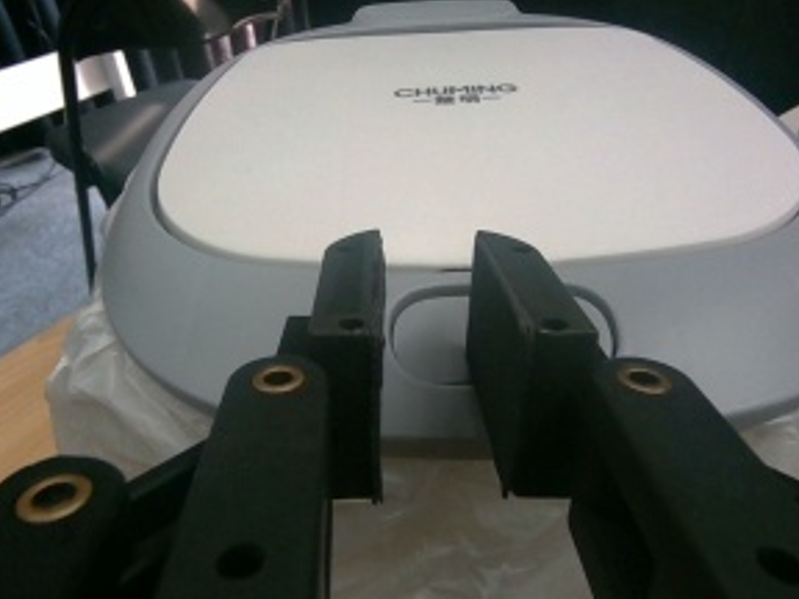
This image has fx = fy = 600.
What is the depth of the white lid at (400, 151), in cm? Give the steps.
Physical size ≈ 16.8 cm
Edges: (165, 161), (786, 135)
Size in the image = √((786 − 165)² + (161 − 135)²) = 622 px
Depth = focal length × physical size / size in the image = 600 × 16.8 / 622 = 16.2 cm
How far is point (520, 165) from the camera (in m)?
0.15
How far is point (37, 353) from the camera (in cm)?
47.2
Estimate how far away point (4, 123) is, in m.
1.75
